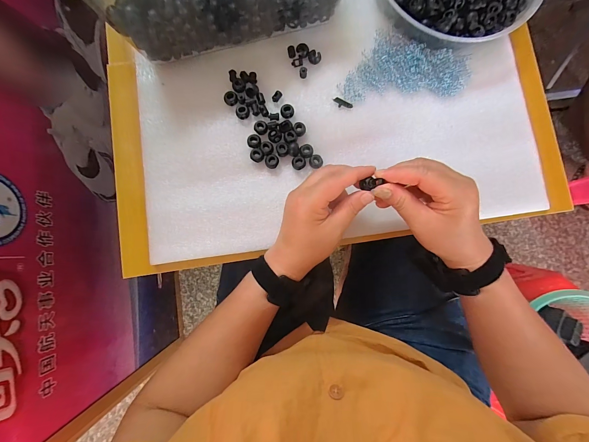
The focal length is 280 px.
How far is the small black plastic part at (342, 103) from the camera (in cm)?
38.2
